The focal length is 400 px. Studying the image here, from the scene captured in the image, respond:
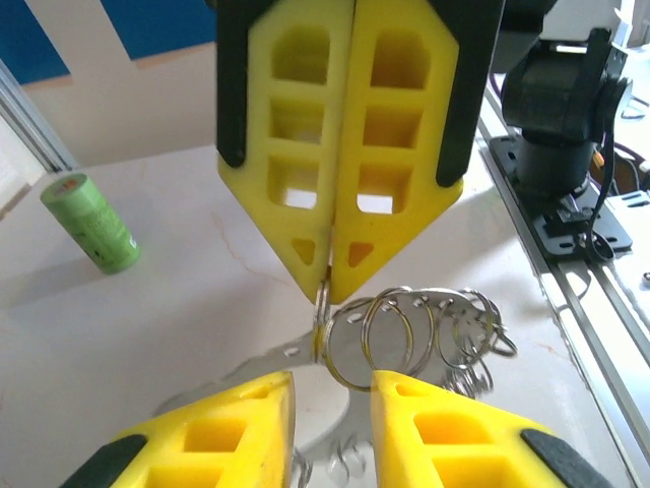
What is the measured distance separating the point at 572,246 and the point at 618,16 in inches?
6.86

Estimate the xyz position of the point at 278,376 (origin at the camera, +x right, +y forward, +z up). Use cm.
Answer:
(-1.0, 8.8, -2.9)

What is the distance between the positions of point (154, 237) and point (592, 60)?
1.542 ft

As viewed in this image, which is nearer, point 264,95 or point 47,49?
point 264,95

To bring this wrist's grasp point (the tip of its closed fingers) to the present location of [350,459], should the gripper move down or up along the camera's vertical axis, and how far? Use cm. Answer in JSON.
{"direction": "down", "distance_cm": 10.8}

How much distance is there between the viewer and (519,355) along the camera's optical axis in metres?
0.29

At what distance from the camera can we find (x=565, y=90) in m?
0.30

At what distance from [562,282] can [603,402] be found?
0.330 ft

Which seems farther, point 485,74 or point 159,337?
point 159,337

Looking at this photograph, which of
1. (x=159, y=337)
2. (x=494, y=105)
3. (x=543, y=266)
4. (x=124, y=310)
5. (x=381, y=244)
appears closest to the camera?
(x=381, y=244)

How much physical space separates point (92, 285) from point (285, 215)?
44.7cm

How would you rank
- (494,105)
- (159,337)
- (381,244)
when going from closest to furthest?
1. (381,244)
2. (159,337)
3. (494,105)

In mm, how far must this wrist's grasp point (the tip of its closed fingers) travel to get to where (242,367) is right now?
258

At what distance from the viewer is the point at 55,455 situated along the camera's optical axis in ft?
1.01

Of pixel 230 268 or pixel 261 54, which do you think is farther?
pixel 230 268

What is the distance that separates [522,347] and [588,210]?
0.512 ft

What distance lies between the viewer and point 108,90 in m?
0.68

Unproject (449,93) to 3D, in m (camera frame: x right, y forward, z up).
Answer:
(0.024, 0.078, 0.029)

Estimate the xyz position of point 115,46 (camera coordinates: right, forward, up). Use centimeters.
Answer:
(-33.4, 62.7, 31.2)

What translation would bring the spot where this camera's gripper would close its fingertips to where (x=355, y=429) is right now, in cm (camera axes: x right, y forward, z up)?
(1.9, 18.3, -9.4)

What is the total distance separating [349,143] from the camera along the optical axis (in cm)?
8.1

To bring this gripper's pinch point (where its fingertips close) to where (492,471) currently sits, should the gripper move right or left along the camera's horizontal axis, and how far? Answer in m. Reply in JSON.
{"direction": "right", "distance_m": 0.023}

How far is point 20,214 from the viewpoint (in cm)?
61.2

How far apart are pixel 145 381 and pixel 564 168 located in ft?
1.36

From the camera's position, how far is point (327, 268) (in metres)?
0.09

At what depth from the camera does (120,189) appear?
1.966 ft

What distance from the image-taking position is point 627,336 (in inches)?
11.16
